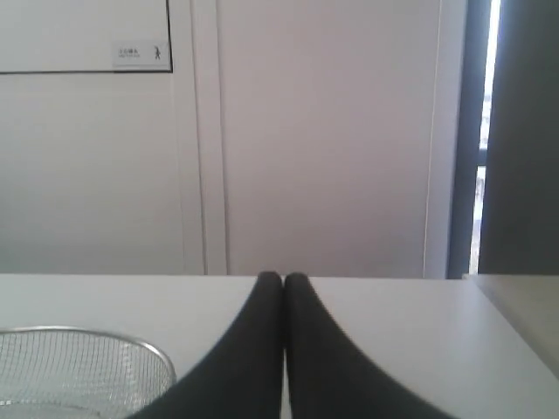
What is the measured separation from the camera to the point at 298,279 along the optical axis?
113mm

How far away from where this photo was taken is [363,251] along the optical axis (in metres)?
1.087

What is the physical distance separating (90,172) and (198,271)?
0.372 meters

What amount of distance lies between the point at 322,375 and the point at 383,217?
3.375 ft

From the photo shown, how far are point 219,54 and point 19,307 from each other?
2.180ft

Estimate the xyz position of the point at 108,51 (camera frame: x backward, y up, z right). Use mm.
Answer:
(-1042, 335, -408)

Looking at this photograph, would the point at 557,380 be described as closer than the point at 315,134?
Yes

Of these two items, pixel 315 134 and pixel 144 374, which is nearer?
pixel 144 374

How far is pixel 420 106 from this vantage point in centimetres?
101.5

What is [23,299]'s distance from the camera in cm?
70.5

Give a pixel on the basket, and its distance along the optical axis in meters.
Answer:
(162, 353), 0.436 meters

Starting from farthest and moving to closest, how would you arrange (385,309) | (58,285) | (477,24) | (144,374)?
(477,24) > (58,285) > (385,309) > (144,374)

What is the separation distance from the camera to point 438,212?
1.059 meters

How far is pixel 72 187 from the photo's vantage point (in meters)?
1.106

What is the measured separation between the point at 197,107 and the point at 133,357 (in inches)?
27.44

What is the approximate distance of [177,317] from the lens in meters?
0.637

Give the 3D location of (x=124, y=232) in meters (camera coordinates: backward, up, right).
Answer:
(-1.123, -0.110, -0.401)

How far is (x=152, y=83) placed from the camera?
1.047 meters
